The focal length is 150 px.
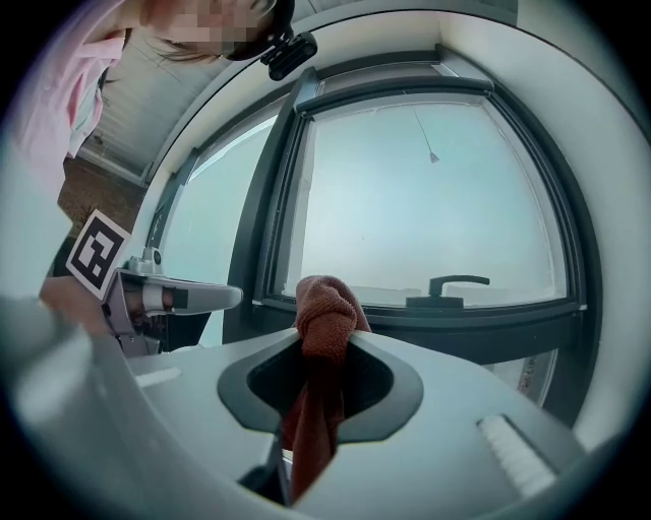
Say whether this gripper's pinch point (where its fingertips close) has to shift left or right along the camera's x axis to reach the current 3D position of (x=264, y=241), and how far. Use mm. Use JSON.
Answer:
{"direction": "left", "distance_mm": 161}

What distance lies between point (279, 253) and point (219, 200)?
0.659m

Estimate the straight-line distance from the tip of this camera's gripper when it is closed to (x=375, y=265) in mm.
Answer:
285

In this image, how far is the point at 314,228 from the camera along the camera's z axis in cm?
45.1

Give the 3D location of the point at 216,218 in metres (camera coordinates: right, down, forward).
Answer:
(-0.593, -0.200, 0.712)

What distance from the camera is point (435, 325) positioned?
0.222m

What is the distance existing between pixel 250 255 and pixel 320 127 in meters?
0.610

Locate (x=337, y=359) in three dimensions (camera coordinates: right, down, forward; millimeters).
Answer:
(6, 56, 74)

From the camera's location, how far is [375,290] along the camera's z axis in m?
0.346

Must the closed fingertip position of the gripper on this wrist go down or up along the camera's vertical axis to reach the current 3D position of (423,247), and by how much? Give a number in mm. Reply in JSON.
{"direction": "up", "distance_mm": 73}

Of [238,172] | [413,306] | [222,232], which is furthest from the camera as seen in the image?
[238,172]

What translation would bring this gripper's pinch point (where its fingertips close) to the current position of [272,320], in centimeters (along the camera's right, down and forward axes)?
(-13.0, 11.1, 25.5)

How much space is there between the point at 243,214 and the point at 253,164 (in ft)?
1.495

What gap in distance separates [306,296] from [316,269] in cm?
32.6

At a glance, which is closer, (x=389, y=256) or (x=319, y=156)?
(x=389, y=256)

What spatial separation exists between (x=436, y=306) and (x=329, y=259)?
0.276m

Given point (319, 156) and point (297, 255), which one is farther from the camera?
point (319, 156)

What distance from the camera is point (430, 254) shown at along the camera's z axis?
12.39 inches

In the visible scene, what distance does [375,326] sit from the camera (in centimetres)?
26.1

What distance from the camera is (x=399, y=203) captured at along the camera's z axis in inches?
14.49

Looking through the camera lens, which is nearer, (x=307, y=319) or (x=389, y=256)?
(x=307, y=319)

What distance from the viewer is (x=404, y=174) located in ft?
1.237

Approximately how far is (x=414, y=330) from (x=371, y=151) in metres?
0.512

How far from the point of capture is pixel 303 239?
0.458 m

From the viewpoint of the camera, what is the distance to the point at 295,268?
17.60 inches

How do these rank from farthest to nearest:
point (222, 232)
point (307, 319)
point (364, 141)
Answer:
point (222, 232), point (364, 141), point (307, 319)

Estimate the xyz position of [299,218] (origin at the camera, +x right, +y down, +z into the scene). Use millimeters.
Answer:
(-85, -119, 480)
